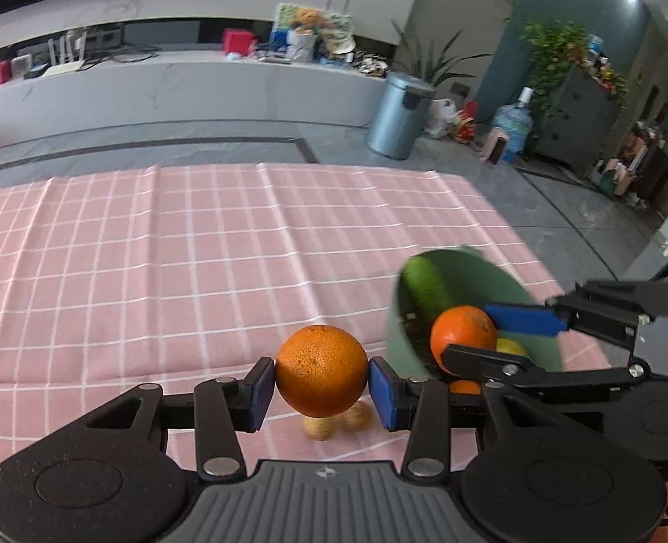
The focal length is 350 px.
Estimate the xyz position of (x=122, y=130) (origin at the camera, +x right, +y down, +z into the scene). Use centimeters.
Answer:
(-96.1, -65.6, 128.7)

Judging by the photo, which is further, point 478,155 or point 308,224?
point 478,155

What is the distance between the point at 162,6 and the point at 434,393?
188.9 cm

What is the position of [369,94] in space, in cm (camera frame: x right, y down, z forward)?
(19.4, -94.0, 168.4)

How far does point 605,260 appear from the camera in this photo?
1696mm

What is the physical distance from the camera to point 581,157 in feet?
8.663

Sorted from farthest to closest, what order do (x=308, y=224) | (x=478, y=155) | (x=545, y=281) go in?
(x=478, y=155)
(x=545, y=281)
(x=308, y=224)

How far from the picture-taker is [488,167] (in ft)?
6.589

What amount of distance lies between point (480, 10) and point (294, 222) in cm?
228.0

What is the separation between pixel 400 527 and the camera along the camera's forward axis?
1.69 inches

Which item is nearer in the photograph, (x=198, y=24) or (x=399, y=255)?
(x=399, y=255)

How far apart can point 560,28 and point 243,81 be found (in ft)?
7.734

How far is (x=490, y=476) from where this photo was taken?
0.169 feet

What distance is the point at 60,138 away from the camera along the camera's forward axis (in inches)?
45.54

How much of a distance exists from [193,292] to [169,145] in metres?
1.218

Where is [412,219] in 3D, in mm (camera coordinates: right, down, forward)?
(122, -80, 531)

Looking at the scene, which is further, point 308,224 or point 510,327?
point 308,224

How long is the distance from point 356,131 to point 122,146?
46.64 inches

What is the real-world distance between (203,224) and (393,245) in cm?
25.0

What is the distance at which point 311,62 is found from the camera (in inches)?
61.58

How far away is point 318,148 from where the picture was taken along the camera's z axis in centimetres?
153.0

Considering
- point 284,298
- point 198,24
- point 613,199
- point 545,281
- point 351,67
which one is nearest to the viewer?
point 284,298

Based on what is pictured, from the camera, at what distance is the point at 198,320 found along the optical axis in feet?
1.032
